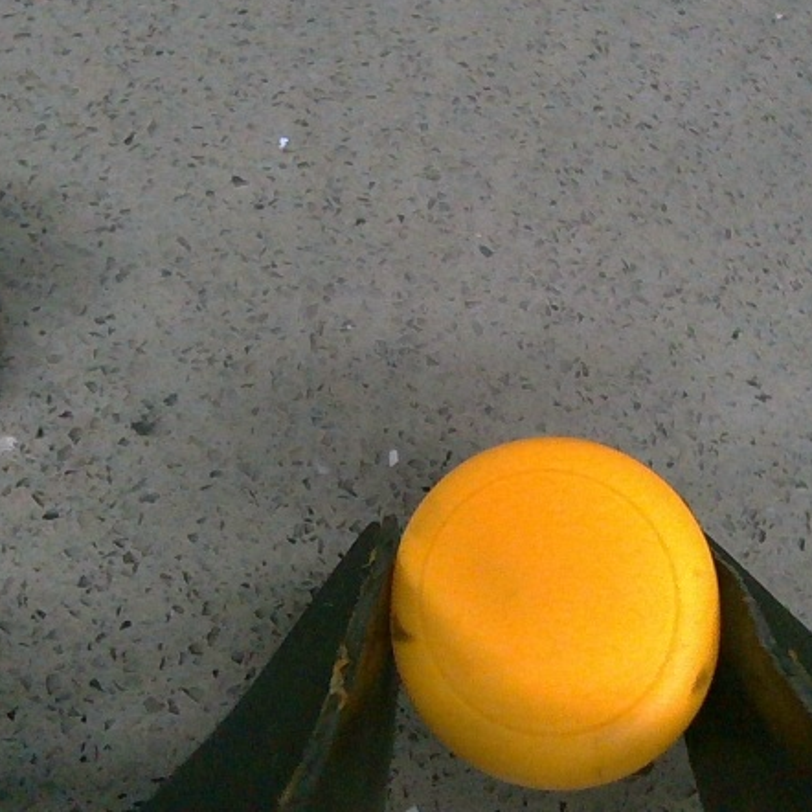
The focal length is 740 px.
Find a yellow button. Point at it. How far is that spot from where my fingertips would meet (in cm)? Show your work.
Where the fingertips would meet: pixel (517, 536), depth: about 10.2 cm
Yellow button: pixel (557, 592), depth: about 7.9 cm
Forward = object depth - fingertip depth = 7.9 - 10.2 = -2.3 cm
Right of the fingertips: about 0.2 cm
Down from the fingertips: about 0.1 cm
Straight-line distance = sqrt(forward^2 + right^2 + down^2) = sqrt((-2.3)^2 + 0.2^2 + 0.1^2) = 2.3 cm
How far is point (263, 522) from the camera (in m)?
0.149
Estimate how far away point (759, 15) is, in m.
0.248
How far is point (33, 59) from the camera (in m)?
0.183
